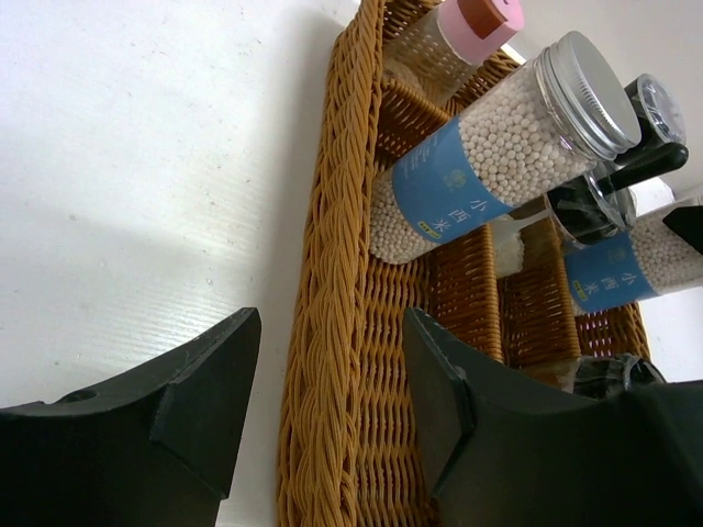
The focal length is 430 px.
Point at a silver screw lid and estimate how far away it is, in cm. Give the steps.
Pixel: (589, 92)
Edge pixels: (557, 42), (623, 152)
Size in the image = √((623 − 557)² + (152 − 42)²) = 128 px
Physical size ≈ 5.4 cm
Depth = focal length × physical size ÷ size in the image = 430 × 5.4 ÷ 128 = 18.1 cm
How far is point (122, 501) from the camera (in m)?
0.064
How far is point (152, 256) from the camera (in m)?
0.207
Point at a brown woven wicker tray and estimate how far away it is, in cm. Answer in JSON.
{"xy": [349, 471], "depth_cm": 16.4}
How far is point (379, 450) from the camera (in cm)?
23.3
